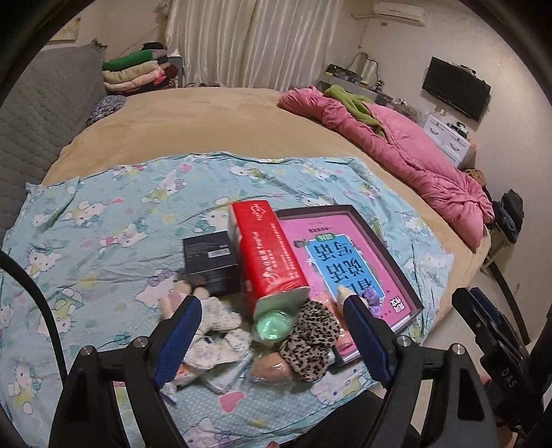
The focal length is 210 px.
In the comparison between the cartoon-print sheet at (104, 234) and the leopard scrunchie at (309, 339), the closer to the camera is the leopard scrunchie.
Relative to the camera, the spot at (97, 281) sits at a depth of 270 millimetres.
In this image, the depth of the black carton at (210, 265) is roughly 282 millimetres.
The green puff at (273, 326) has a depth from the camera of 253 millimetres.
Along the camera's viewing axis, the floral cloth at (216, 327) is 255 millimetres out.
As the crow flies, the cartoon-print sheet at (104, 234) to the black carton at (210, 265) is 272 millimetres.
